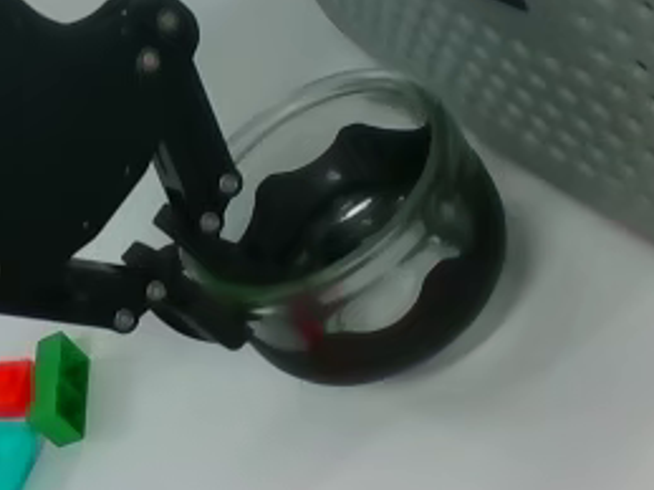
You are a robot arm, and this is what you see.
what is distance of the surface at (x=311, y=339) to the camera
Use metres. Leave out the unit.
0.373
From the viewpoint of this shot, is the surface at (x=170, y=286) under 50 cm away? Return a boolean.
true
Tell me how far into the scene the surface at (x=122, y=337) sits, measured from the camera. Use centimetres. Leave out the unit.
46.0
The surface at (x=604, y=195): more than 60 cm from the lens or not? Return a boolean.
false
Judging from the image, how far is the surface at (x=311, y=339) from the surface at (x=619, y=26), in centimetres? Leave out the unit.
11.8
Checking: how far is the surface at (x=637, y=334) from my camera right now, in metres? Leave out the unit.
0.372
